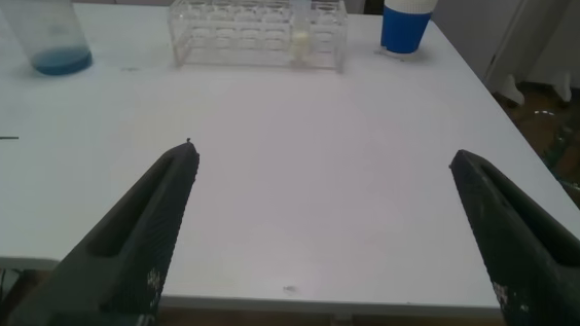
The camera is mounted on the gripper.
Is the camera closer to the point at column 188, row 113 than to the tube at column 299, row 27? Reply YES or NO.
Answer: YES
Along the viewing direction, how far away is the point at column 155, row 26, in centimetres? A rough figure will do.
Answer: Looks like 58 centimetres.
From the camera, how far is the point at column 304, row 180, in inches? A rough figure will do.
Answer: The point at column 304, row 180 sits about 13 inches away.
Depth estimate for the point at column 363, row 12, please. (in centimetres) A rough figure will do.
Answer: It's 122 centimetres away.
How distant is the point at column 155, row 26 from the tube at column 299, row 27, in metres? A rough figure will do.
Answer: Around 0.28 metres.
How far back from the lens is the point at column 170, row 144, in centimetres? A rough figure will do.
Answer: About 35 centimetres.
